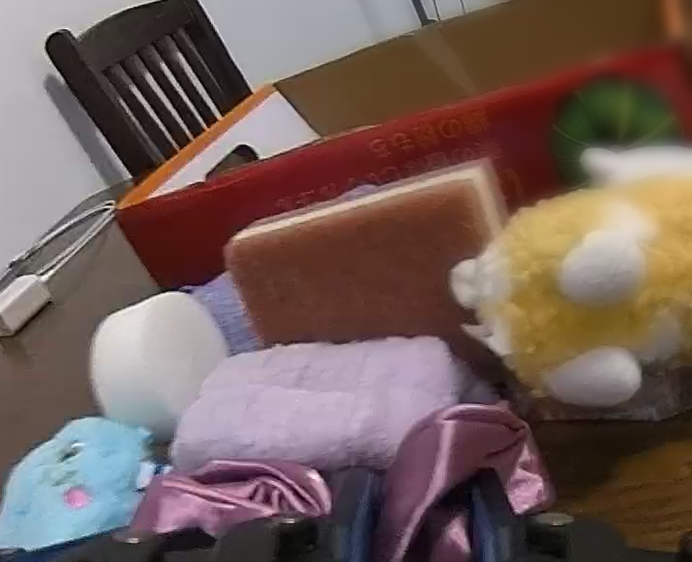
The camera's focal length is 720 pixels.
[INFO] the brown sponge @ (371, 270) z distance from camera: 23.1 cm.
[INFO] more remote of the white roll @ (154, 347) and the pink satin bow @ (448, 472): The white roll.
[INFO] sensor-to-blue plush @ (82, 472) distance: 23.8 cm.
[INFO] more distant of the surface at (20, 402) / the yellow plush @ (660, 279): The surface at (20, 402).
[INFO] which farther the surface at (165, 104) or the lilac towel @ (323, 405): The surface at (165, 104).
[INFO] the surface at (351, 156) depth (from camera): 32.8 cm.
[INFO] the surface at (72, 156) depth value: 98.7 cm.
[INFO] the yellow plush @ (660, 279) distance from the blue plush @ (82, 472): 20.0 cm.
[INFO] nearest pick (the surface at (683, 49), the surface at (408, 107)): The surface at (683, 49).
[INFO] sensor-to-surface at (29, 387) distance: 44.9 cm.
